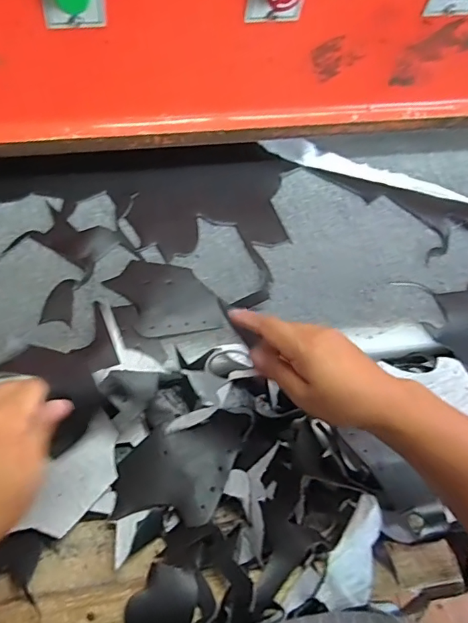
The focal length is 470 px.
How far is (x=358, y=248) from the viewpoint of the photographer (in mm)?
642

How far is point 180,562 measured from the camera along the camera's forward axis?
0.44m

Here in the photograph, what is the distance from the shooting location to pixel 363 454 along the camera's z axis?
48.8cm

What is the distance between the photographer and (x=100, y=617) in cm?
37.4

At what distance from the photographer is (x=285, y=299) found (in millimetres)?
581

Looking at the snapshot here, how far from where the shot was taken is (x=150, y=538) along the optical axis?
441mm

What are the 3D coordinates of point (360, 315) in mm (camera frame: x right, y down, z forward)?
(145, 3, 593)

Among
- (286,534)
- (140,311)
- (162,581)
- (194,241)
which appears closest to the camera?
(162,581)

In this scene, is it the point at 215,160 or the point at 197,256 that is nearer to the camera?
the point at 197,256

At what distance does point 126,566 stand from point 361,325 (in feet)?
1.19

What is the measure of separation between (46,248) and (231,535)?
1.248 ft

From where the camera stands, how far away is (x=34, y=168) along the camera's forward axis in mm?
670

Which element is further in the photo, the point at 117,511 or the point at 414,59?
the point at 414,59

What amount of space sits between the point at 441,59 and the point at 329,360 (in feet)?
1.51

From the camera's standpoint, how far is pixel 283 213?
651 millimetres

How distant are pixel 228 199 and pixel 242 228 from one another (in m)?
0.05

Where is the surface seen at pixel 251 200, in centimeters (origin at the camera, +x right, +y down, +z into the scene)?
(2.0, -15.2, 65.1)

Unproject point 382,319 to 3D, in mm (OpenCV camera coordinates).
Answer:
(170, 9, 594)

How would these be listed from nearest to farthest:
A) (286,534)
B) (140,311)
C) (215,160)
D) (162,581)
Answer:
1. (162,581)
2. (286,534)
3. (140,311)
4. (215,160)

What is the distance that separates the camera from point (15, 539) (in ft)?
1.34

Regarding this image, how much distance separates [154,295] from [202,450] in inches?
7.19

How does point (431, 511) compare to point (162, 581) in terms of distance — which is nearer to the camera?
point (162, 581)

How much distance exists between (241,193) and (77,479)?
419 mm
